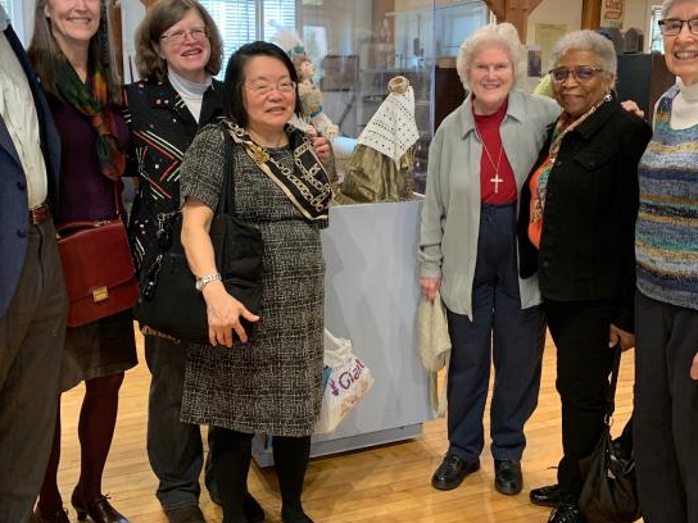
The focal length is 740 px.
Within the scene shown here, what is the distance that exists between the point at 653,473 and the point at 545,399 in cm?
138

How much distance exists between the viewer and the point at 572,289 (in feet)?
6.70

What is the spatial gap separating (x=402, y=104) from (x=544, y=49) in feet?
23.9

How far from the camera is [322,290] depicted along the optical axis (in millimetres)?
1983

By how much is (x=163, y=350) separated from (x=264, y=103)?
0.79 metres

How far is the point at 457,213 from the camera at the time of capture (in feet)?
7.55

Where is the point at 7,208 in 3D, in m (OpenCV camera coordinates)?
(-0.71, -0.11, 1.53)

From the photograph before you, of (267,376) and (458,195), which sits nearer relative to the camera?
(267,376)

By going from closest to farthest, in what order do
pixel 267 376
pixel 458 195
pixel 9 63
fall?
pixel 9 63
pixel 267 376
pixel 458 195

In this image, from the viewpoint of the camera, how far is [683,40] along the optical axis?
1599 mm

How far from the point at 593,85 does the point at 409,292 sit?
98 centimetres

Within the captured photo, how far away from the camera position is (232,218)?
1.79 metres

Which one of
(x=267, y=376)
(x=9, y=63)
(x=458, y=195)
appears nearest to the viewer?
(x=9, y=63)

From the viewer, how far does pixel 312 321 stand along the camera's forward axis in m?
1.97

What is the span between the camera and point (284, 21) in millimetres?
3839

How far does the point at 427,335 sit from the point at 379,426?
45cm

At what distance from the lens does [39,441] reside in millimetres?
1797

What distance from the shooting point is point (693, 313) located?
1.68m

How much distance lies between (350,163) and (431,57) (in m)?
1.64

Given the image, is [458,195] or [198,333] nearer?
[198,333]

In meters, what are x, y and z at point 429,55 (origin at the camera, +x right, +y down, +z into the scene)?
(0.44, -1.13, 4.00)

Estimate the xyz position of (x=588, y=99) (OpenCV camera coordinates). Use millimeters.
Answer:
(651, -442, 1998)
